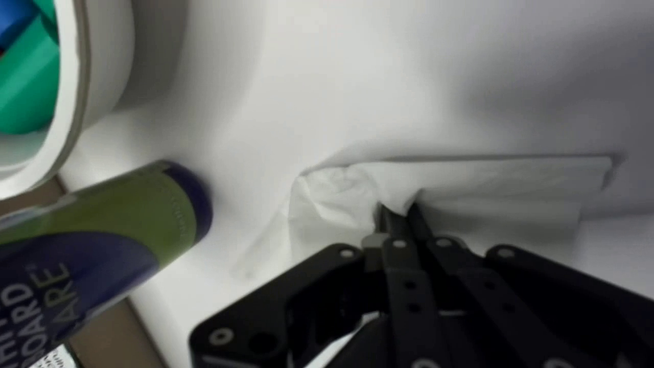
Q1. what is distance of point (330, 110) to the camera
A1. 16.7cm from the camera.

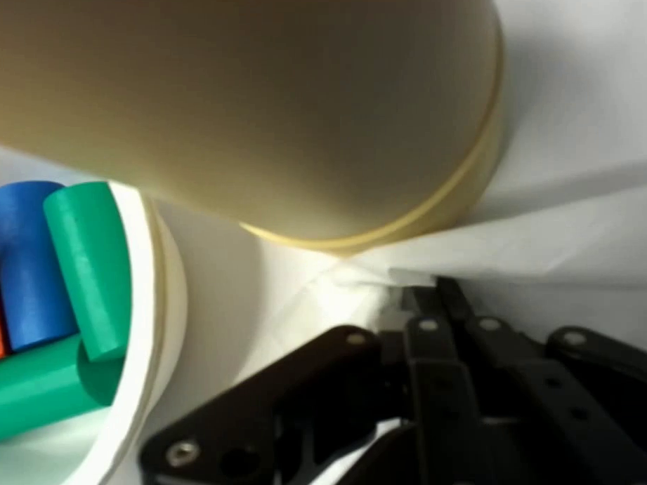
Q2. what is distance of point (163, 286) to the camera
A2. 14.7cm from the camera.

